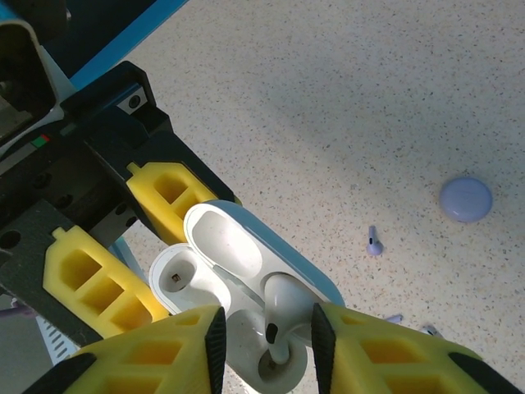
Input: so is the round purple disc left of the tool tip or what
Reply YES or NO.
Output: NO
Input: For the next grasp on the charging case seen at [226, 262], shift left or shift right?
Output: left
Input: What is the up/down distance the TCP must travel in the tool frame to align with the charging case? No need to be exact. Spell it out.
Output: one centimetre up
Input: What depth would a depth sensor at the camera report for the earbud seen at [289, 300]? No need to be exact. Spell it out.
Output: nine centimetres
